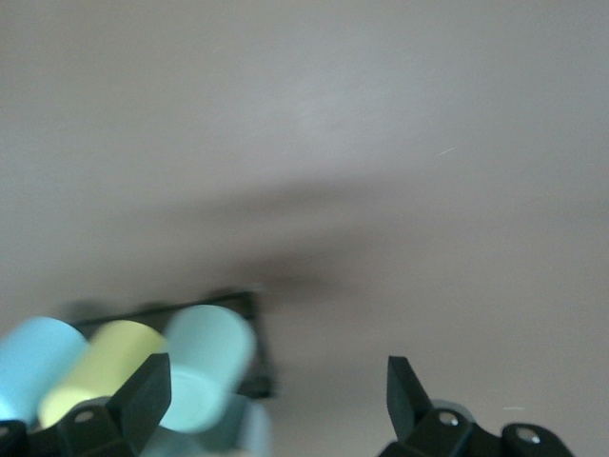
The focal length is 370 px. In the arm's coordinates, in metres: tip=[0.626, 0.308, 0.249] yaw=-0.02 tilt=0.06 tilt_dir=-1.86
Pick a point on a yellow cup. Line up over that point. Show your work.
Yellow cup: at (121, 345)
Where the gripper would land: (298, 244)
Gap right in the image ≈ -0.152 m
Gap up in the image ≈ -0.064 m
Image right, in the arm's axes = (cos(yaw), sin(yaw)) = (cos(-0.02), sin(-0.02)) = (1.000, -0.020)
Image up, in the arm's axes = (-sin(yaw), cos(yaw)) = (0.020, 1.000)
Move = gap right * image right + gap up * image up = -0.152 * (1.000, -0.020) + (-0.064) * (0.020, 1.000) = (-0.153, -0.061) m
Target = tip + move = (0.626, 0.308) + (-0.153, -0.061) = (0.473, 0.247) m
Length of the move = sqrt((-0.153)^2 + (-0.061)^2) = 0.165 m
Already lined up (within 0.02 m)? 0.165 >= 0.02, so no
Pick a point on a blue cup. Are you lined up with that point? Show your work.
Blue cup: at (45, 347)
Where the gripper would land: (298, 244)
Gap right in the image ≈ -0.217 m
Gap up in the image ≈ -0.063 m
Image right, in the arm's axes = (cos(yaw), sin(yaw)) = (cos(-0.02), sin(-0.02)) = (1.000, -0.020)
Image up, in the arm's axes = (-sin(yaw), cos(yaw)) = (0.020, 1.000)
Move = gap right * image right + gap up * image up = -0.217 * (1.000, -0.020) + (-0.063) * (0.020, 1.000) = (-0.218, -0.059) m
Target = tip + move = (0.626, 0.308) + (-0.218, -0.059) = (0.408, 0.249) m
Length of the move = sqrt((-0.218)^2 + (-0.059)^2) = 0.226 m
Lined up (within 0.02 m)? 0.226 >= 0.02, so no
